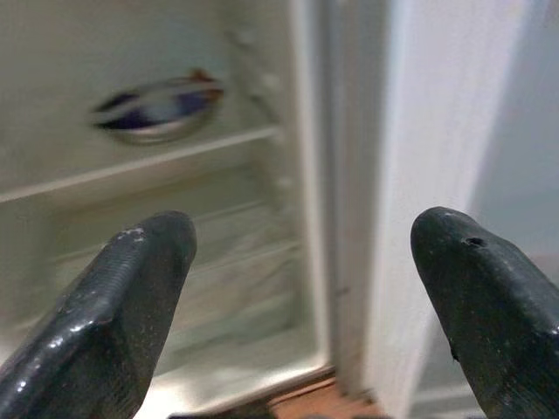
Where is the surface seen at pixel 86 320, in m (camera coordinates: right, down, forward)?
(-0.031, 0.018, 0.055)

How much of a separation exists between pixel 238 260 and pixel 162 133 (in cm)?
21.2

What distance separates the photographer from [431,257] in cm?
9.0

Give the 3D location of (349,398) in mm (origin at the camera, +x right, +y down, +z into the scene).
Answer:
(113, 319, 592)

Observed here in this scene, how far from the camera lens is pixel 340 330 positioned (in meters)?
0.47

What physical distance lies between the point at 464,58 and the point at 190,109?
0.978ft

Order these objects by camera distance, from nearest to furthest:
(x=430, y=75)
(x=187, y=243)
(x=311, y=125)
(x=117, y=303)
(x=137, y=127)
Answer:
(x=117, y=303) → (x=187, y=243) → (x=430, y=75) → (x=311, y=125) → (x=137, y=127)

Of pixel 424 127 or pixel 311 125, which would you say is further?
pixel 311 125

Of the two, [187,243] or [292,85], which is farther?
[292,85]

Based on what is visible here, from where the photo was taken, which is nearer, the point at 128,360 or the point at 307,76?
the point at 128,360

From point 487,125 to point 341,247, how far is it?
0.21 m

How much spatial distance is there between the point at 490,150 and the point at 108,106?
0.41 metres

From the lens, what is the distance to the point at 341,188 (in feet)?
1.07

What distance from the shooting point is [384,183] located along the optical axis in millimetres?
282

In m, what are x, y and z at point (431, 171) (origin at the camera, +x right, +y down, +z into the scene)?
(0.095, -0.024, 0.227)

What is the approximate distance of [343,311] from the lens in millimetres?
436

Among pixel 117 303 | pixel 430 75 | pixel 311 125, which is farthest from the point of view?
pixel 311 125

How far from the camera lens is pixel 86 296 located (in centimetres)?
5.9

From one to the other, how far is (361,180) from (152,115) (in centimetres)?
24.3

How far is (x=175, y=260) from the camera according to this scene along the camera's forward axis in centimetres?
8.5

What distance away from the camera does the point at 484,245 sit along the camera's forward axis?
2.84 inches

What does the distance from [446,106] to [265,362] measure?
0.53 meters

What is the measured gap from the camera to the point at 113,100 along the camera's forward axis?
1.444ft
